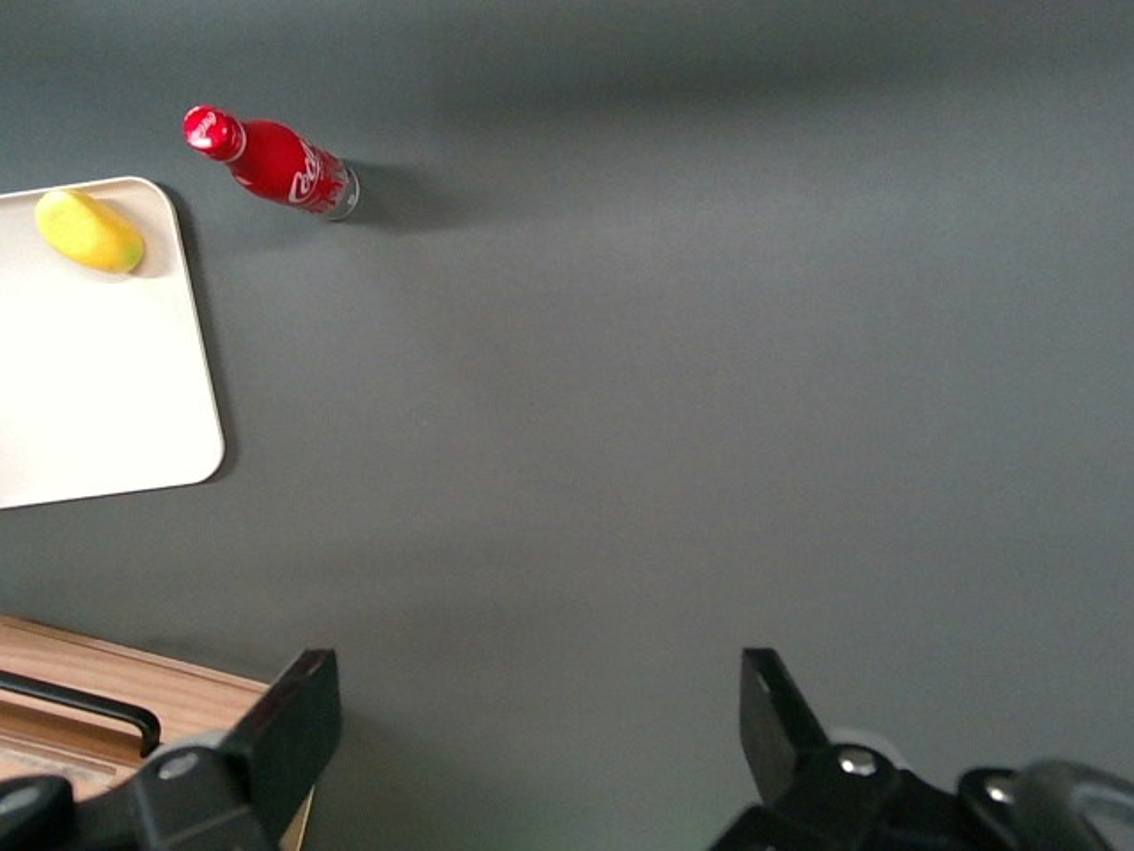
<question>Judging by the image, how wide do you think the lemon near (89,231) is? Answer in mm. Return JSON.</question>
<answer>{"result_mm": 54}</answer>
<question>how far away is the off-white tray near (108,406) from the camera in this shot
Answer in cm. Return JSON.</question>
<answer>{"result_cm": 60.9}</answer>
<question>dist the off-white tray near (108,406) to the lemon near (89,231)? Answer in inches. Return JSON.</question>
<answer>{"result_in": 6.2}</answer>
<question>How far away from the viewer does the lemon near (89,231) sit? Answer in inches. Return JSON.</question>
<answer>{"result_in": 21.3}</answer>
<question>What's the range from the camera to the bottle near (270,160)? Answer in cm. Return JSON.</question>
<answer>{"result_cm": 44.7}</answer>
